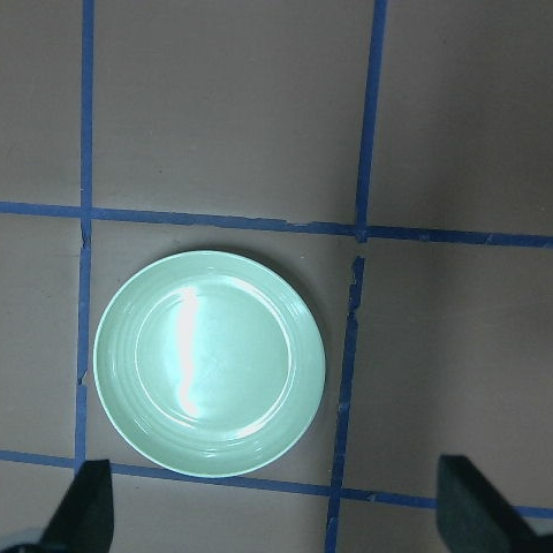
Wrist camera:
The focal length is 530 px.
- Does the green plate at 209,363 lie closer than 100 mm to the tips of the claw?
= No
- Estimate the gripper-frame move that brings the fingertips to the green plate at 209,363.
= Left 31 mm, down 53 mm, forward 317 mm
